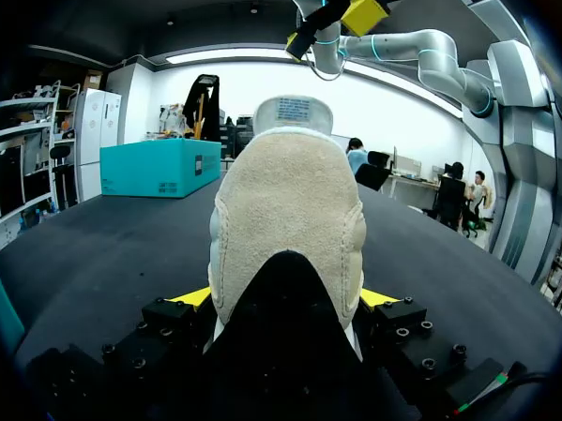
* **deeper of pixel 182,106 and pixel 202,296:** pixel 182,106
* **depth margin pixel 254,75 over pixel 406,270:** 2.51 m
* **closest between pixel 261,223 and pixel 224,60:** pixel 261,223
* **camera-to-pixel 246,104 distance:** 2.84 m
